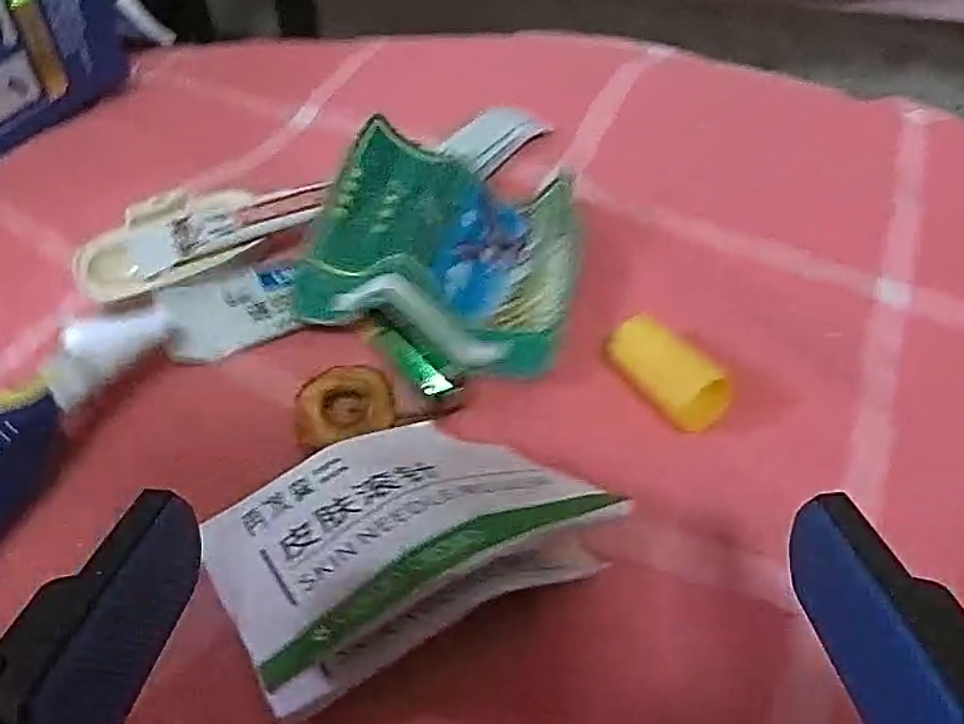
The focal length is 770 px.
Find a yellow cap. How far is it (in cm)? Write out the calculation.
Position in the image: (671, 373)
Edge pixels: (616, 328), (723, 419)
Apparent span = sqrt((723 - 616)**2 + (419 - 328)**2) = 140 px
Real span ~ 3.2 cm
Distance = focal length * real span / apparent span = 770 * 3.2 / 140 = 17.6 cm
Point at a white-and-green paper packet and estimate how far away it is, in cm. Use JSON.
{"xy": [396, 561], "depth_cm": 11.8}
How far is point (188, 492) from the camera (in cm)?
15.3
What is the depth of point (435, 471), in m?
0.137
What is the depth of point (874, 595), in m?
0.079
